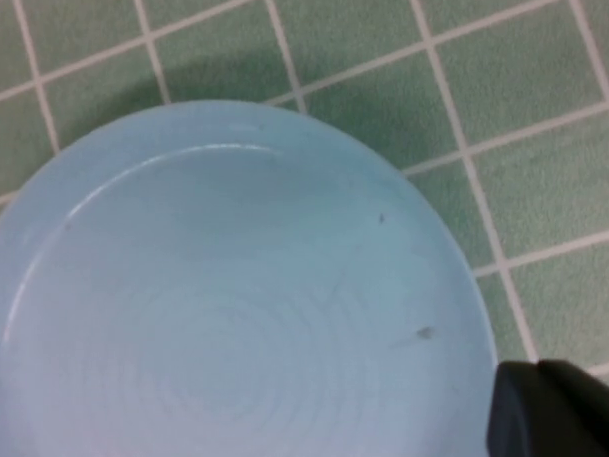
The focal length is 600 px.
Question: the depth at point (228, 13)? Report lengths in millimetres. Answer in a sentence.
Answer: Seen from the camera, point (228, 13) lies at a depth of 248 mm.

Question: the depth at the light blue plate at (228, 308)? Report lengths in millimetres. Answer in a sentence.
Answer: Seen from the camera, the light blue plate at (228, 308) lies at a depth of 240 mm.

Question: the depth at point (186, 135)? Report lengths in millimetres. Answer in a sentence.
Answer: Seen from the camera, point (186, 135) lies at a depth of 240 mm.

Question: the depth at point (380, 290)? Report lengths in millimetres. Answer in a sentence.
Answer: Seen from the camera, point (380, 290) lies at a depth of 231 mm.

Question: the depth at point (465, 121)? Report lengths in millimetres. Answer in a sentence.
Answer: Seen from the camera, point (465, 121) lies at a depth of 231 mm.

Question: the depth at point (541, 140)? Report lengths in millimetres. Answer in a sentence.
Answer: Seen from the camera, point (541, 140) lies at a depth of 227 mm.

